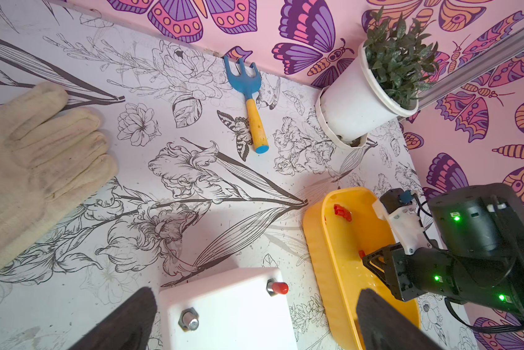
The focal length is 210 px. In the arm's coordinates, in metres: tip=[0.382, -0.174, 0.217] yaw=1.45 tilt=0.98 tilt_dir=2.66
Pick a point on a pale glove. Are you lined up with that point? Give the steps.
Pale glove: pixel (41, 164)
Where the gripper would land if lowered straight down: (204, 292)
Offset right in the image ≈ -0.168 m
Offset up in the image ≈ 0.119 m
Image right, in the arm's axes = (cos(yaw), sin(yaw)) = (cos(1.45), sin(1.45)) = (0.121, 0.993)
Image up, in the arm's axes = (-sin(yaw), cos(yaw)) = (-0.993, 0.121)
Move = offset right * image right + offset up * image up = -0.168 * (0.121, 0.993) + 0.119 * (-0.993, 0.121) = (-0.138, -0.152) m
Goal = tip + move = (0.382, -0.174) + (-0.138, -0.152) = (0.244, -0.326) m
Length of the move = sqrt((-0.138)^2 + (-0.152)^2) = 0.205 m
Lined up (within 0.02 m)? 0.205 >= 0.02, so no
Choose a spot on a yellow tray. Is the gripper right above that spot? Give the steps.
Yellow tray: pixel (336, 238)
Where the gripper would land if lowered straight down: (204, 292)
Offset right in the image ≈ 0.276 m
Offset up in the image ≈ 0.078 m
Image right, in the arm's axes = (cos(yaw), sin(yaw)) = (cos(1.45), sin(1.45)) = (0.121, 0.993)
Image up, in the arm's axes = (-sin(yaw), cos(yaw)) = (-0.993, 0.121)
Move = offset right * image right + offset up * image up = 0.276 * (0.121, 0.993) + 0.078 * (-0.993, 0.121) = (-0.044, 0.284) m
Goal = tip + move = (0.382, -0.174) + (-0.044, 0.284) = (0.338, 0.110) m
Length of the move = sqrt((-0.044)^2 + 0.284^2) = 0.287 m
Lined up (within 0.02 m)? 0.287 >= 0.02, so no
